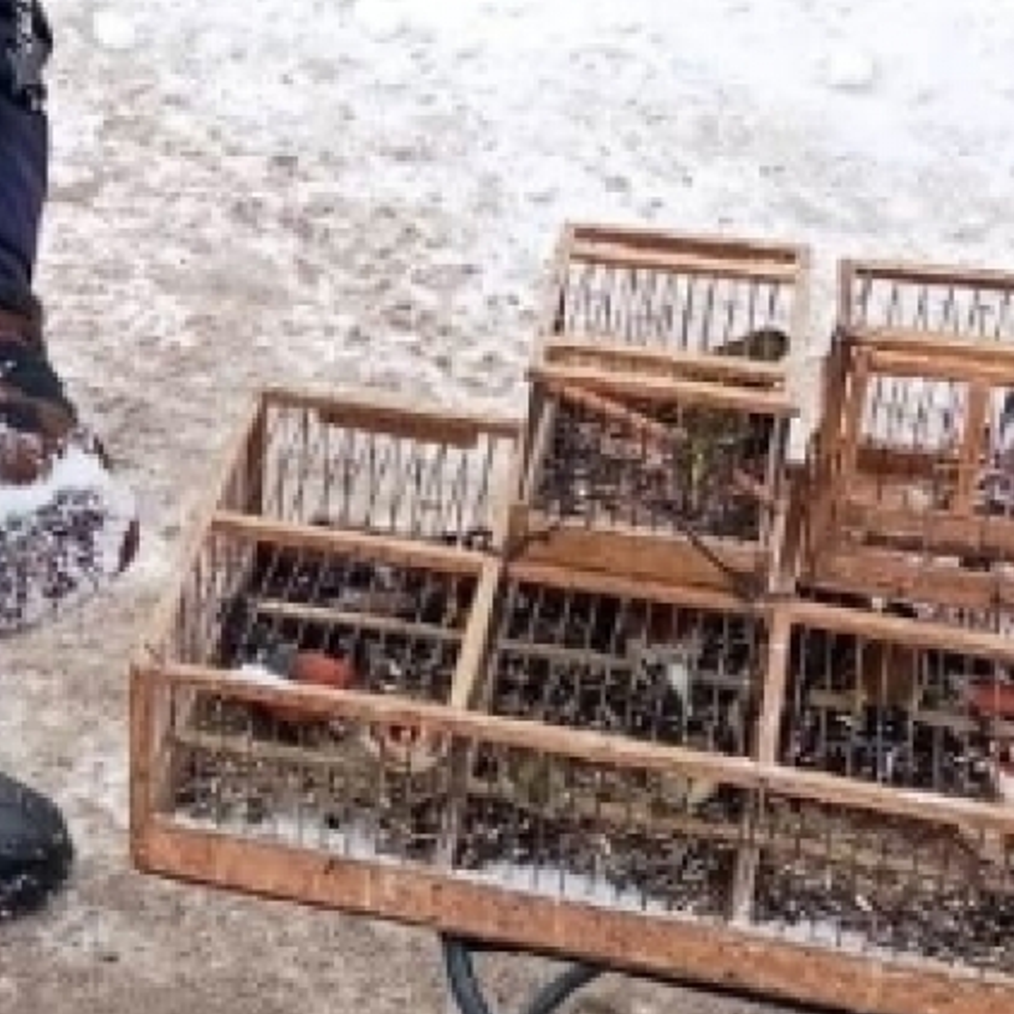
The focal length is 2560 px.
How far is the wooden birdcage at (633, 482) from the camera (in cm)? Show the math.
Edges: (521, 471), (782, 510)
Physical size ≈ 23.6 cm
Apparent size = √((782 − 521)² + (510 − 471)²) = 264 px
Distance = focal length × physical size / apparent size = 2560 × 23.6 / 264 = 228.8 cm
